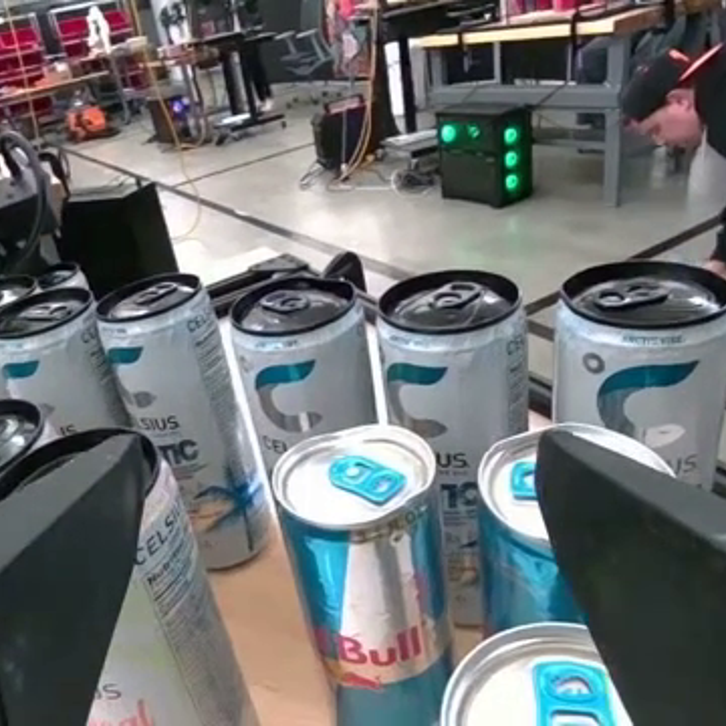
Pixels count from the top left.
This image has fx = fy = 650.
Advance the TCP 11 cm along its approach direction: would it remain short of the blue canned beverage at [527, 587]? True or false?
false
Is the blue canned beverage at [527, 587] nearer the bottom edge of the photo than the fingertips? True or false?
true
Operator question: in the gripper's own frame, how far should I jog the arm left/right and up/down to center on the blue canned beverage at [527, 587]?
right: 5.6 cm and down: 6.3 cm
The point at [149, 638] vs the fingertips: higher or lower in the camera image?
lower
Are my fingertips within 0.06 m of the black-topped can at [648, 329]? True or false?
false
